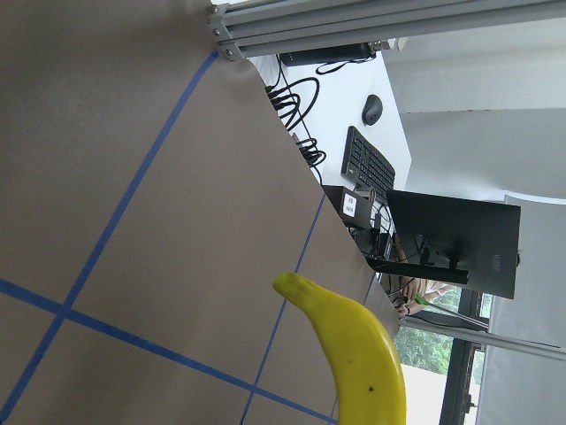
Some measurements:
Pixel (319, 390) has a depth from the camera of 36.3 inches.
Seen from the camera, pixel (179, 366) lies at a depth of 21.0 inches.
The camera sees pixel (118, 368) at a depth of 17.8 inches.
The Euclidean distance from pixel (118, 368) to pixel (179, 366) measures 3.8 inches.
